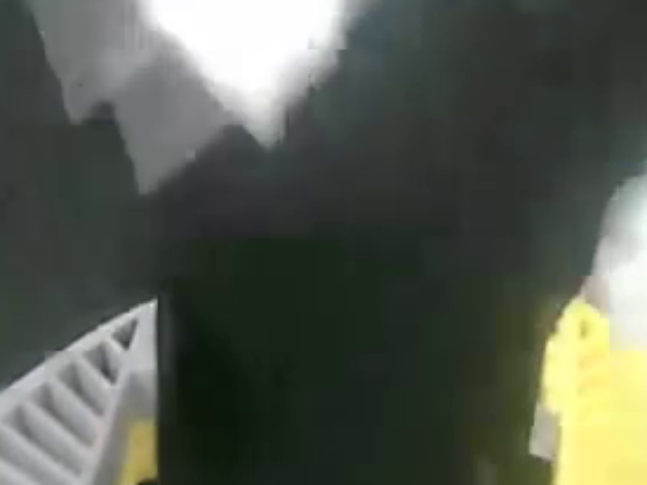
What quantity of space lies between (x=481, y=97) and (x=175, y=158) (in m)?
0.038

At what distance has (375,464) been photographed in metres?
0.131

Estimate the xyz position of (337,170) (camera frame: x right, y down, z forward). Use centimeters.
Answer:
(0.2, -0.9, 12.8)

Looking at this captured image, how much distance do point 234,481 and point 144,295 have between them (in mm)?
25

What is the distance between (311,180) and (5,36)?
40 millimetres

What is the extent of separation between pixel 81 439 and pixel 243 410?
2.9 centimetres

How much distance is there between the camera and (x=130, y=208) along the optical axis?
0.415ft

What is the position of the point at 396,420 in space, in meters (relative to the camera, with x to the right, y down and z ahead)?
(0.009, 0.021, 0.130)

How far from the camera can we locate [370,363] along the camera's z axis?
5.11 inches

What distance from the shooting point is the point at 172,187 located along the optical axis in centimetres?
12.7

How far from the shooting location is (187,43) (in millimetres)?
126

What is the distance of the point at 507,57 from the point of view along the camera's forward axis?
0.129 m

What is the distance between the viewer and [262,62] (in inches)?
4.99

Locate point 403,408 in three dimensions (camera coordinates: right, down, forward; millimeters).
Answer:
(10, 20, 130)

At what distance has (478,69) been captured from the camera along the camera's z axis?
12.9 centimetres

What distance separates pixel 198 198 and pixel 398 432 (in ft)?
0.121

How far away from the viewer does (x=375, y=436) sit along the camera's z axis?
130mm

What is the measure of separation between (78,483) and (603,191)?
0.071 metres
